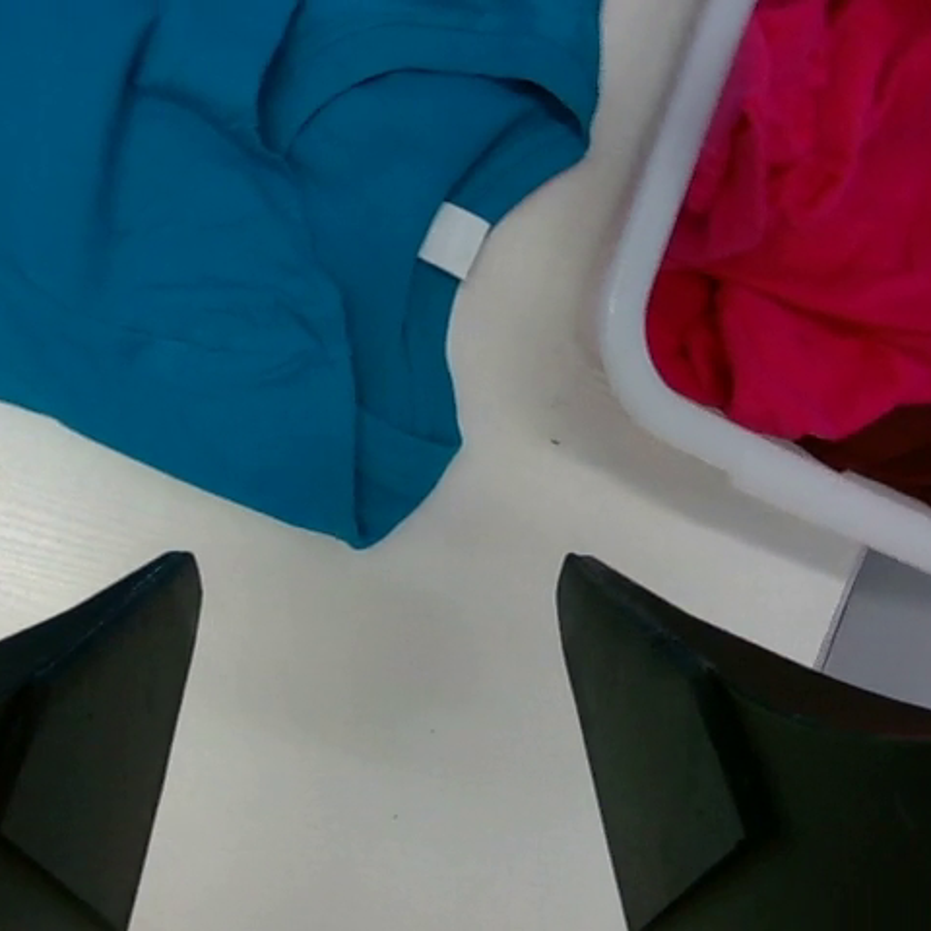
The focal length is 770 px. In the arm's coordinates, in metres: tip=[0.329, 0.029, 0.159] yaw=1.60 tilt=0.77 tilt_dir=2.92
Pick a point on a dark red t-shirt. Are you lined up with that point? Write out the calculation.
Dark red t-shirt: at (926, 443)
Where the gripper would land if lowered vertically: (291, 476)
Error right in the image: about 0.266 m
Error up in the image: about 0.007 m
Image right, in the arm's axes = (cos(yaw), sin(yaw)) = (cos(1.60), sin(1.60)) = (-0.029, 1.000)
Image up, in the arm's axes = (-sin(yaw), cos(yaw)) = (-1.000, -0.029)
Move = error right * image right + error up * image up = 0.266 * (-0.029, 1.000) + 0.007 * (-1.000, -0.029) = (-0.015, 0.266) m
Goal = tip + move = (0.329, 0.029) + (-0.015, 0.266) = (0.314, 0.295) m
Length of the move = sqrt((-0.015)^2 + 0.266^2) = 0.266 m
Lined up (within 0.02 m)? 0.266 >= 0.02, so no
